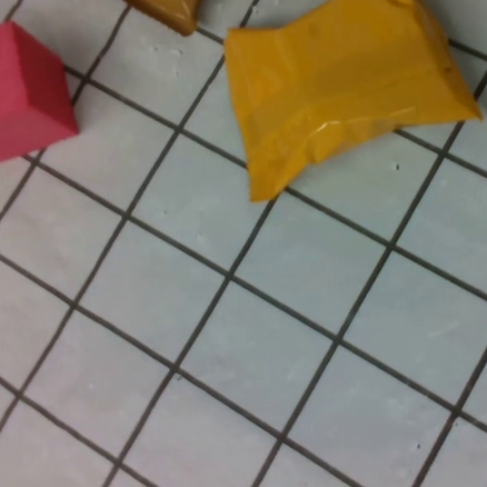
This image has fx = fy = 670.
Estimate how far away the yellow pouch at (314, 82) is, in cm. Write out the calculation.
Physical size ≈ 8.4 cm
Endpoints: (235, 113), (443, 32)
Size in pixels = √((443 - 235)² + (113 - 32)²) = 223 px
Distance = focal length × physical size / size in pixels = 670 × 8.4 / 223 = 25.2 cm
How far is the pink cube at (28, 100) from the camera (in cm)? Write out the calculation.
Physical size ≈ 4.7 cm
Endpoints: (28, 32), (28, 152)
Size in pixels = 152 - 32 = 120 px
Distance = focal length × physical size / size in pixels = 670 × 4.7 / 120 = 26.2 cm
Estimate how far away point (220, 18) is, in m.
0.278
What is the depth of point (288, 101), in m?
0.244
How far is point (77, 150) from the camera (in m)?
0.277
